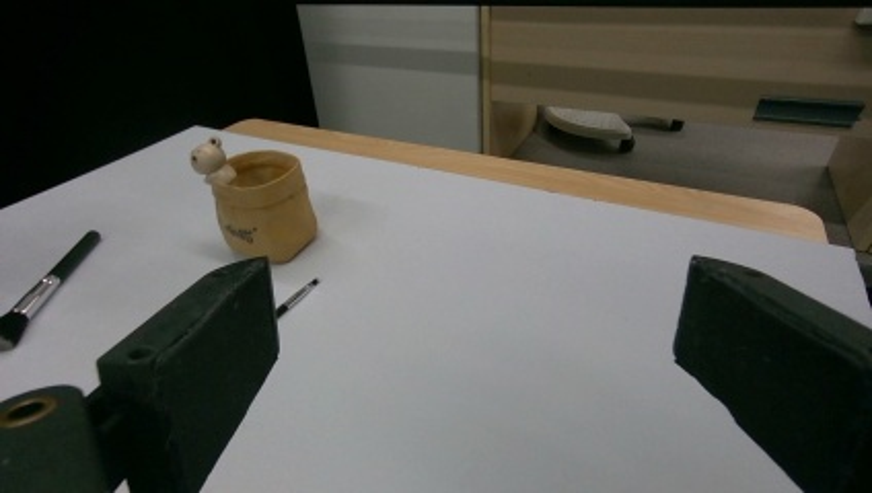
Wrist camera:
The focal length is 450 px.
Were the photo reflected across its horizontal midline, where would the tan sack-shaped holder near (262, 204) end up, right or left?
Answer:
left
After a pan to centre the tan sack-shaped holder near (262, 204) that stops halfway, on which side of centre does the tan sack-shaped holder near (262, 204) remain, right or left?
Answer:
left
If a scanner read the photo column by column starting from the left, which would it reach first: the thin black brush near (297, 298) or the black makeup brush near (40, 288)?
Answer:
the black makeup brush
